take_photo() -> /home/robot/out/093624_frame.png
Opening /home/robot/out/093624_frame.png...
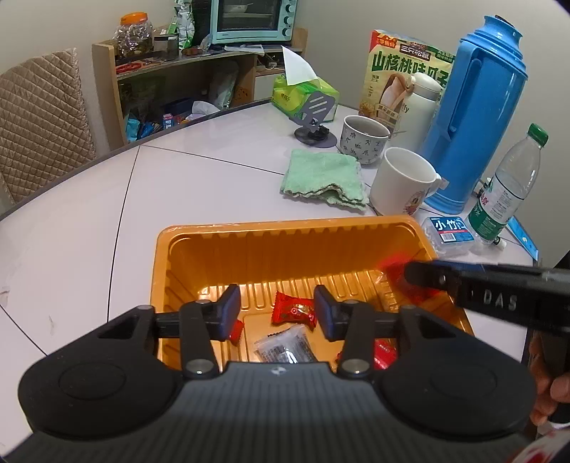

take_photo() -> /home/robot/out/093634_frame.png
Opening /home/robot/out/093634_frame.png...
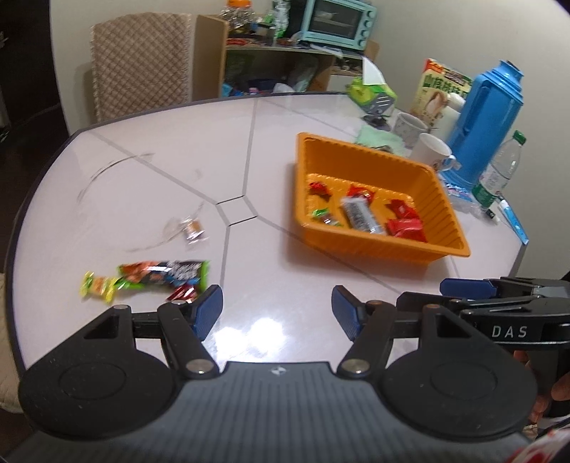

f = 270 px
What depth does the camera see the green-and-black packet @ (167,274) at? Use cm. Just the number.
27.1

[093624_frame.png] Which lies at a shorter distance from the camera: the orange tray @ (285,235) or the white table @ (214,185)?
orange tray

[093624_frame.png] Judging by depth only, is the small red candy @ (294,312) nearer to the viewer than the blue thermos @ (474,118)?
Yes

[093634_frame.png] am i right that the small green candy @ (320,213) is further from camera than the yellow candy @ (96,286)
Yes

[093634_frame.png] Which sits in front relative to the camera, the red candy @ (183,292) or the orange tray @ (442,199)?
red candy

